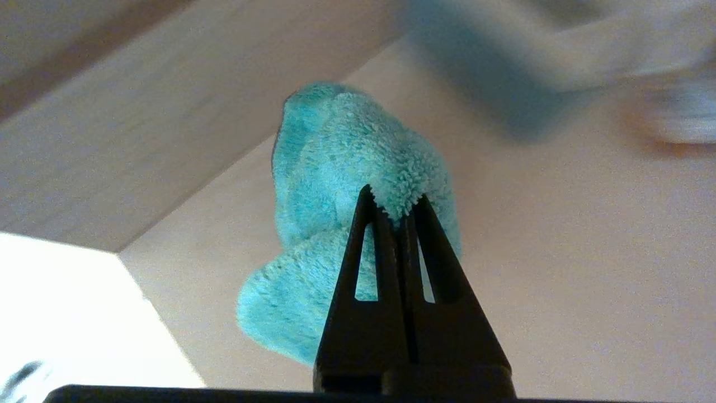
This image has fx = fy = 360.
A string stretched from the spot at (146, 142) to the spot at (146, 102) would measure 3.1 cm.
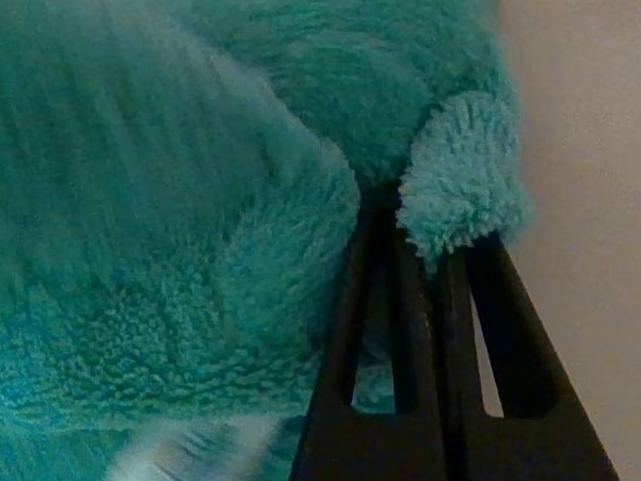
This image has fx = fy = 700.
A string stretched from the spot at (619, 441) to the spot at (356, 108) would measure 10.4 cm.
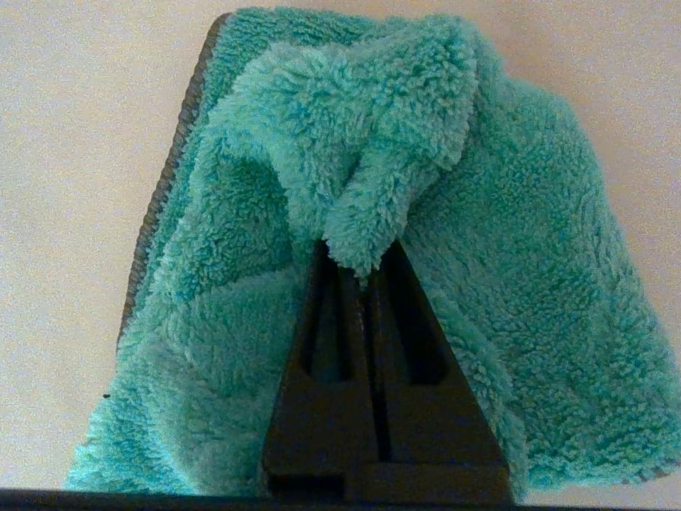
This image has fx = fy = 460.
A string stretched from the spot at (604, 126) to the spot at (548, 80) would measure 2.1 cm.
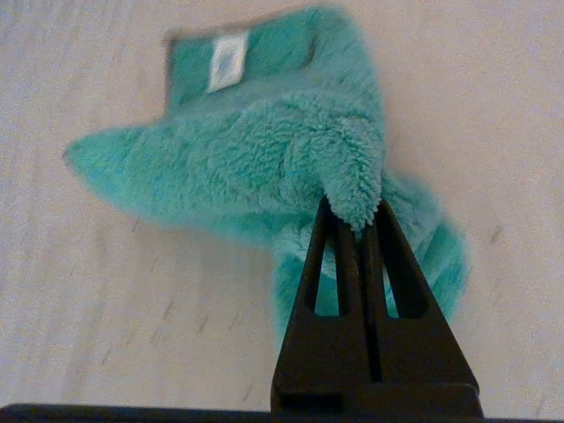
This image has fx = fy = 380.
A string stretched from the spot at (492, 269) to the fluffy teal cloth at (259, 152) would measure 14.6 cm.
